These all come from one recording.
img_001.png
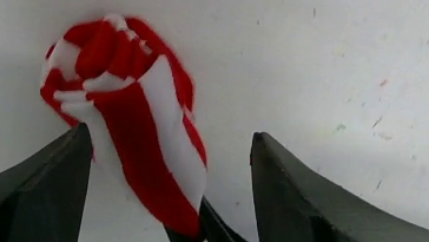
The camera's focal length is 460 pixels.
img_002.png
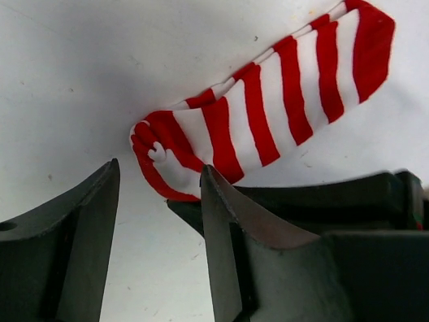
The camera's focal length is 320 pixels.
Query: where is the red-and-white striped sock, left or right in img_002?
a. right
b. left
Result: a.
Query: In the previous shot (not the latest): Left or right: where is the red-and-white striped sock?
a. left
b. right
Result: a.
